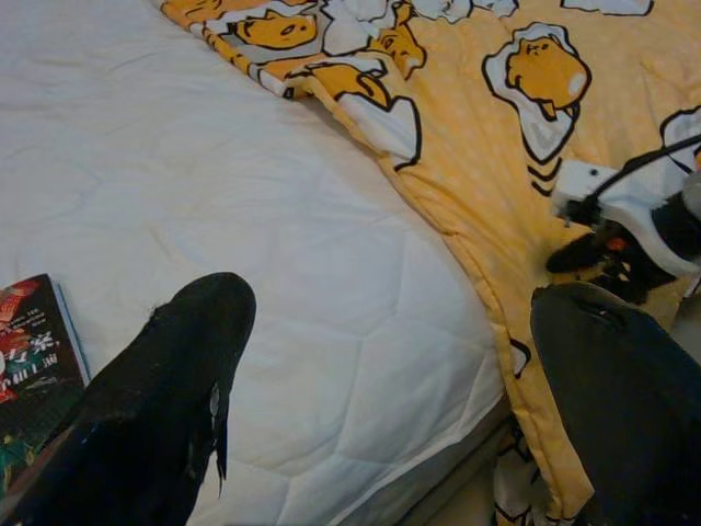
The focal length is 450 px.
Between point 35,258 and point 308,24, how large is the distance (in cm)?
46.2

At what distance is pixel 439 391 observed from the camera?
1.206 feet

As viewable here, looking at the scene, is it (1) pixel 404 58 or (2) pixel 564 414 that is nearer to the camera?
(2) pixel 564 414

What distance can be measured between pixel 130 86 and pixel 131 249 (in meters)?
0.306

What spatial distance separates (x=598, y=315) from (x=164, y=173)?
0.480 metres

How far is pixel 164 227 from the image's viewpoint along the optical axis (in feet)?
1.403

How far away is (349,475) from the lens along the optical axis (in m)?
0.335

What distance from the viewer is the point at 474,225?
0.405 meters

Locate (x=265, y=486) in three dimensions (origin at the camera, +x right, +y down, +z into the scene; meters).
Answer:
(-0.061, 0.149, 0.308)

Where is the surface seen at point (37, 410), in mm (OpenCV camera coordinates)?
(-220, 98, 311)

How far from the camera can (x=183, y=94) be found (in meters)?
0.572

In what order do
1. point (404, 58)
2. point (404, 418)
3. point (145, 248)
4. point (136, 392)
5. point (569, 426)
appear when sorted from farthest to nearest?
point (404, 58), point (145, 248), point (404, 418), point (569, 426), point (136, 392)

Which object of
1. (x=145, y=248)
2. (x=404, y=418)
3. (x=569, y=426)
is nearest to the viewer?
(x=569, y=426)

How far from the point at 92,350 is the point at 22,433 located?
0.228 ft

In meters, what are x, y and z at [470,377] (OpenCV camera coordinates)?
(0.100, 0.094, 0.385)

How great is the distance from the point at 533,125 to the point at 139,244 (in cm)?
41.5

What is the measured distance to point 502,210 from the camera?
16.47 inches

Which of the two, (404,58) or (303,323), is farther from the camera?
(404,58)

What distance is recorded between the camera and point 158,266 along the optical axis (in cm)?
39.8

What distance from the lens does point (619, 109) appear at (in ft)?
1.586

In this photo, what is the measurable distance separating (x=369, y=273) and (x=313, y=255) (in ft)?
0.173

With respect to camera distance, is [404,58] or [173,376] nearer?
[173,376]

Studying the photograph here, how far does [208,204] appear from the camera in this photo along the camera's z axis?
444 millimetres
